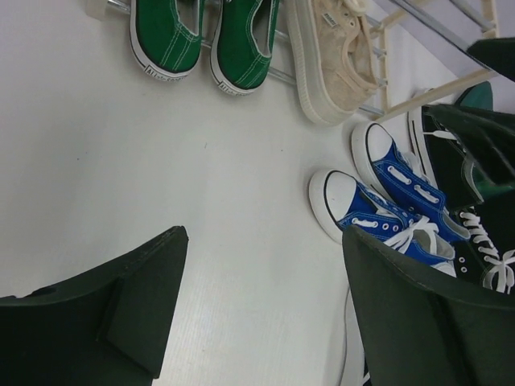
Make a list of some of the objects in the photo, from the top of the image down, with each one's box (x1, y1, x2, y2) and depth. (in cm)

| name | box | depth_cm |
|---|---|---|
| green canvas shoe | [211, 0, 279, 96] | 31.9 |
| green canvas shoe | [130, 0, 204, 81] | 27.6 |
| beige canvas shoe | [286, 0, 378, 126] | 38.4 |
| metal shoe rack | [86, 0, 499, 121] | 38.9 |
| blue canvas shoe | [352, 122, 470, 243] | 47.6 |
| blue canvas shoe | [309, 170, 455, 276] | 41.8 |
| black canvas shoe | [453, 207, 515, 294] | 56.0 |

